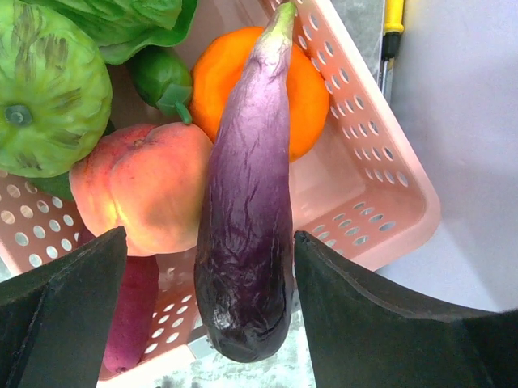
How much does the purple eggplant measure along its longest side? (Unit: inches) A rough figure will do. About 5 inches
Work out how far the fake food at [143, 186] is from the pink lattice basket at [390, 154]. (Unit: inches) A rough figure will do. About 5 inches
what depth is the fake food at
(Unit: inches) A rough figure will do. About 6 inches
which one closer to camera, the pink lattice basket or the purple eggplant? The purple eggplant
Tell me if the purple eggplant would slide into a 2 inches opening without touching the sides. Yes
